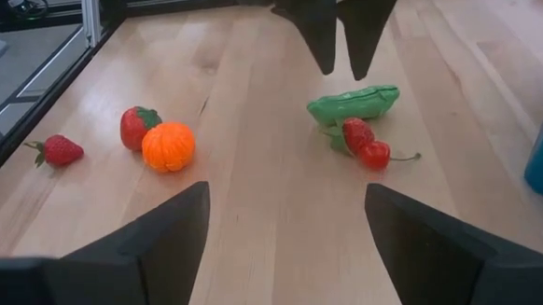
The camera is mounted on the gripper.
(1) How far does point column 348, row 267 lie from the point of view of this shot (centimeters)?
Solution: Approximately 22.3 cm
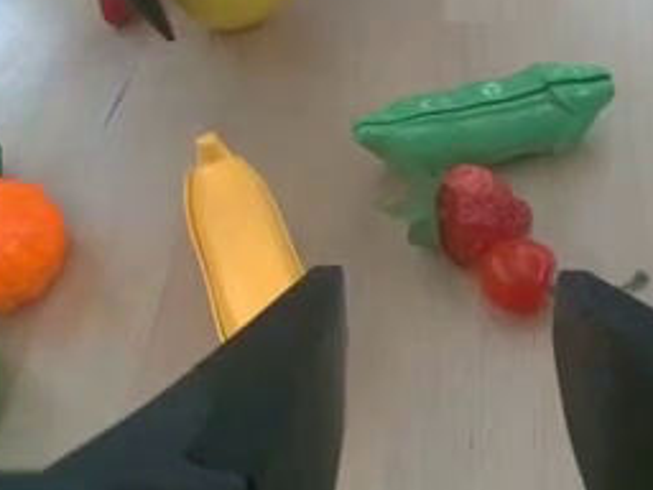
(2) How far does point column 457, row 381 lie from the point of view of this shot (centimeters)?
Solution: Approximately 27.3 cm
